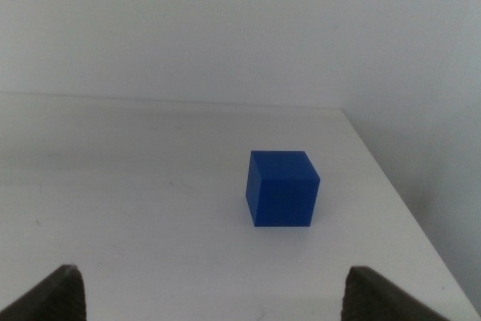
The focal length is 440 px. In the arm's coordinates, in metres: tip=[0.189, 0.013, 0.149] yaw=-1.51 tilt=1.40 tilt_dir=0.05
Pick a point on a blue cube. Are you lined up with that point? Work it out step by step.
Blue cube: pixel (283, 178)
Where the gripper would land if it went straight down: below the picture
Offset right in the picture ≈ 0.078 m
Offset up in the picture ≈ 0.240 m
Picture right, in the arm's axes = (cos(yaw), sin(yaw)) = (cos(-1.51), sin(-1.51)) = (0.061, -0.998)
Picture up, in the arm's axes = (-sin(yaw), cos(yaw)) = (0.998, 0.061)
Move = offset right · picture right + offset up · picture up = 0.078 · (0.061, -0.998) + 0.240 · (0.998, 0.061) = (0.244, -0.063) m
New position = tip + move = (0.189, 0.013) + (0.244, -0.063) = (0.433, -0.050) m
Distance to move = √(0.244² + (-0.063)²) = 0.252 m
Lined up (within 0.02 m)? 0.252 ≥ 0.02, so no
